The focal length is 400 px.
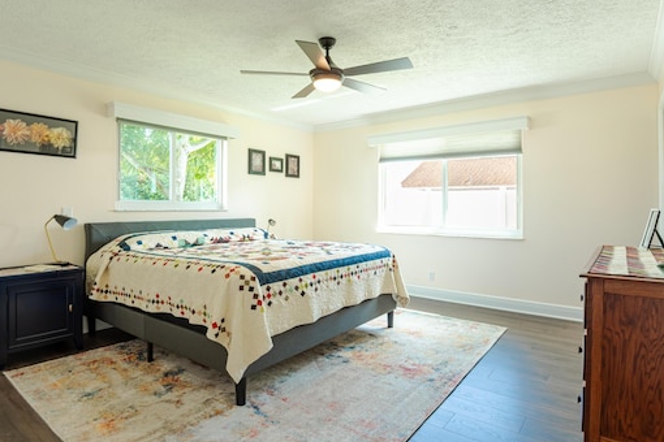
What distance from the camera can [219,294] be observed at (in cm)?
245

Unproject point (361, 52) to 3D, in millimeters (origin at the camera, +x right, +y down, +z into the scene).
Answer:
(240, -1408, 3284)

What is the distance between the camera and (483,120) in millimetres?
4707

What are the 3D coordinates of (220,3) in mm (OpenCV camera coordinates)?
(-710, -1389, 2476)

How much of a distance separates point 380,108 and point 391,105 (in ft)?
0.57

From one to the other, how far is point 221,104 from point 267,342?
3408mm

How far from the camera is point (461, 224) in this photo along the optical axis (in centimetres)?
505

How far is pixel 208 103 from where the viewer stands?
15.5ft

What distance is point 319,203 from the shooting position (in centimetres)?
625

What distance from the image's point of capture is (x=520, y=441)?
81.9 inches

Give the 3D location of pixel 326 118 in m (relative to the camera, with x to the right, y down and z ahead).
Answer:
(-0.09, -1.49, 5.73)

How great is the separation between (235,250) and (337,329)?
1.19 m

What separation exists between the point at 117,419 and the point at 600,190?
4.57 m

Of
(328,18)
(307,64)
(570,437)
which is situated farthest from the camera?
(307,64)

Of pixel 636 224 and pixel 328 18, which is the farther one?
pixel 636 224

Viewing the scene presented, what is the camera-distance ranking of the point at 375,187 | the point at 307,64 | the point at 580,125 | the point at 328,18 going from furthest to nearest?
the point at 375,187, the point at 580,125, the point at 307,64, the point at 328,18

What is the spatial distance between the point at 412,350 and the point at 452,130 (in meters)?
2.81

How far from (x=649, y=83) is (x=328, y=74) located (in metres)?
3.20

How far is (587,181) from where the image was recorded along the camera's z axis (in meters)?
4.16

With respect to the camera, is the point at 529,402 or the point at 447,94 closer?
the point at 529,402

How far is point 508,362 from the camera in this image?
3.10 m

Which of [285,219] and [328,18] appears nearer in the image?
[328,18]

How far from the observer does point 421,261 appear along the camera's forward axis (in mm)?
5250
